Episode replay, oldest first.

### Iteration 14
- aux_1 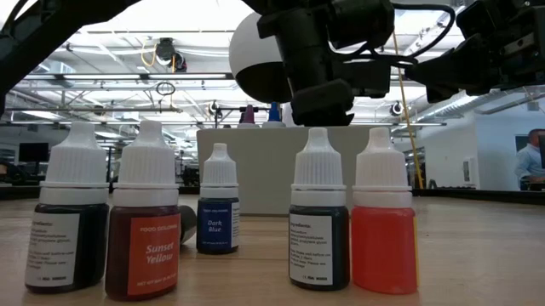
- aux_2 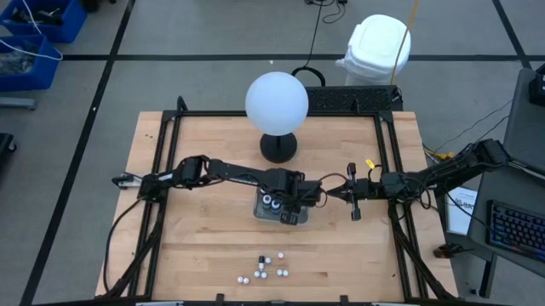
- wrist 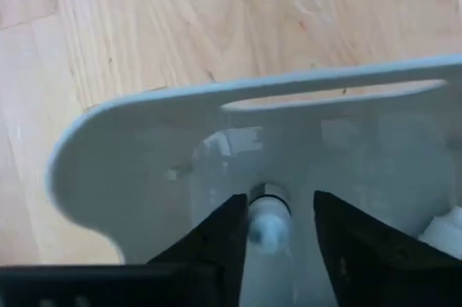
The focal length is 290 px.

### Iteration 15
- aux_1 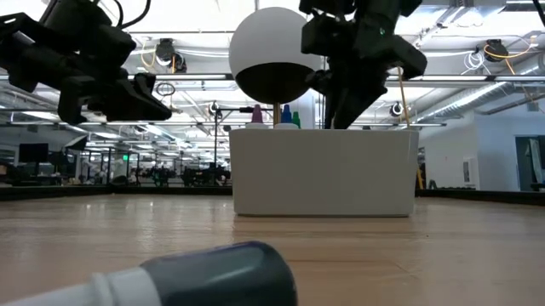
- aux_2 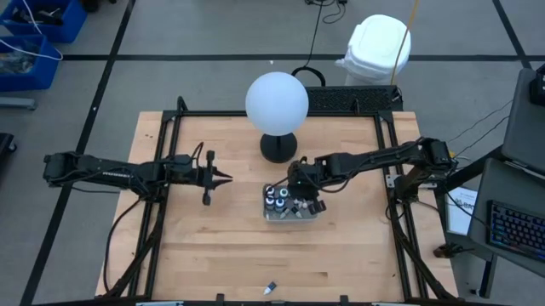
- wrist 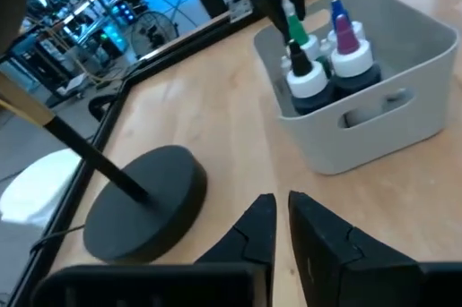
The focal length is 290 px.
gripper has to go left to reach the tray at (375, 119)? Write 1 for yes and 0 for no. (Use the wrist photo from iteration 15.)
0
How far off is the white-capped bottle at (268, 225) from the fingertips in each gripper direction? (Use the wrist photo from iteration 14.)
4 millimeters left, 5 millimeters down, 10 millimeters back
